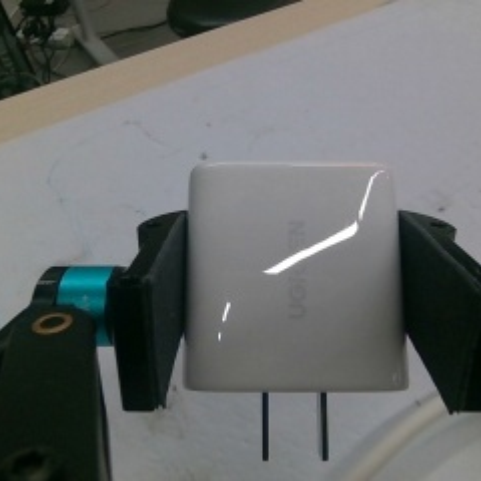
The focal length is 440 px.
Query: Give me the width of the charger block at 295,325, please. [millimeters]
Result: 40 mm or so.
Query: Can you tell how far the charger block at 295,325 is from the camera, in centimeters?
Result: Depth: 8 cm.
